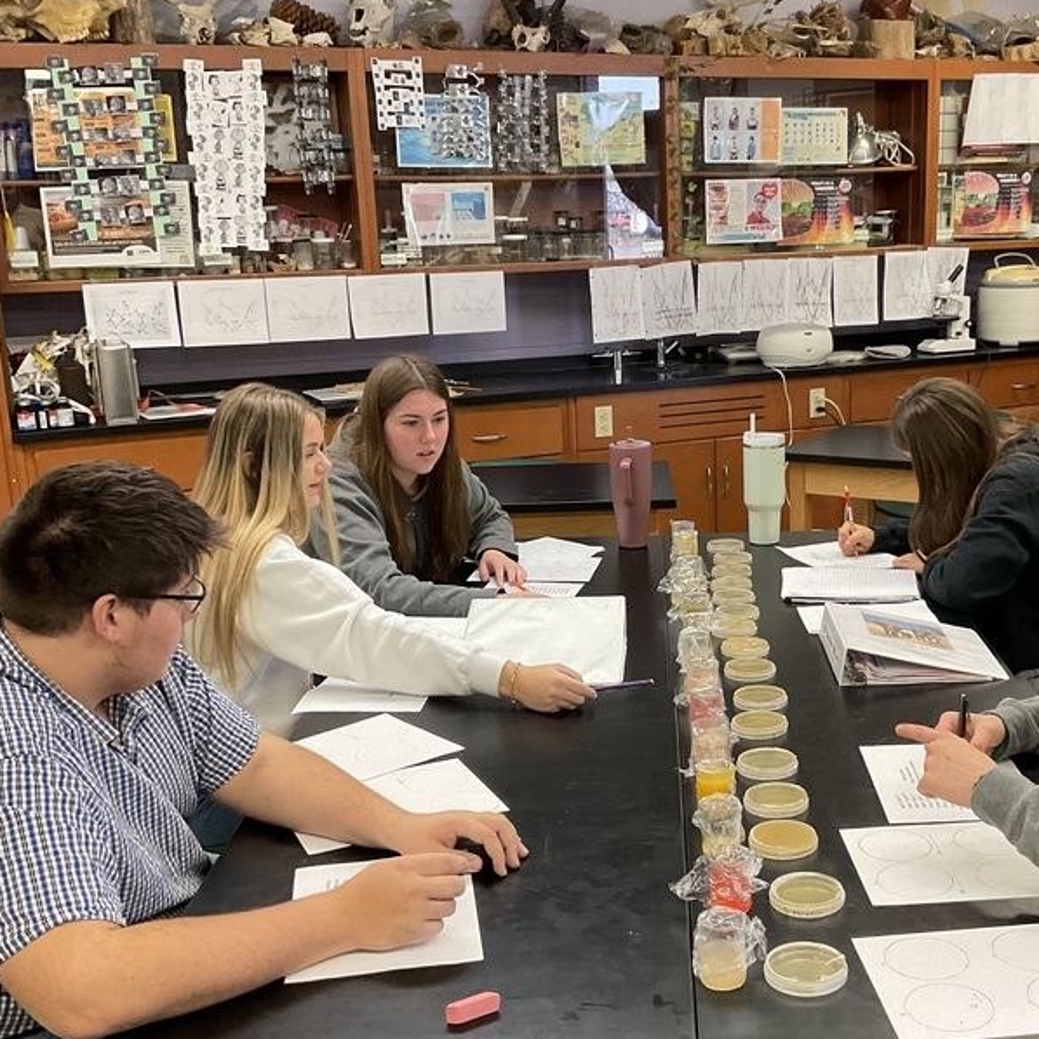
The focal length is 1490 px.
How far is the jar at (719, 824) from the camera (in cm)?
193.1
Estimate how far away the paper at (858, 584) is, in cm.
315.6
